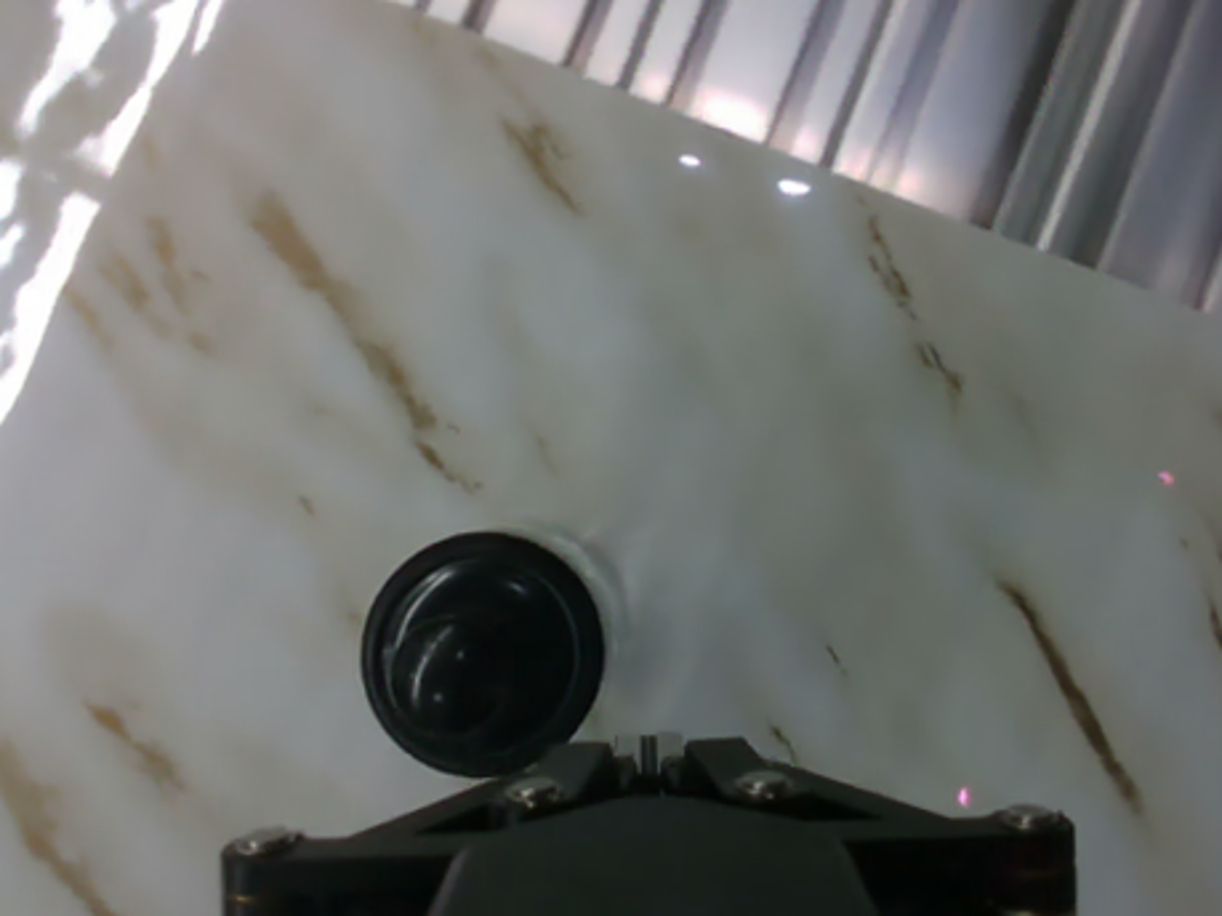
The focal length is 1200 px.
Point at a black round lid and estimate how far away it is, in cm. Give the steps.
Position in the image: (483, 640)
Edges: (363, 655), (603, 655)
Size in pixels = 603 − 363 = 240 px
Physical size ≈ 6.3 cm
Distance = focal length × physical size / size in pixels = 1200 × 6.3 / 240 = 31.5 cm
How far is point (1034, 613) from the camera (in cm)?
43.2
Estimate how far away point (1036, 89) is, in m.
0.450
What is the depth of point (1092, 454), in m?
0.436
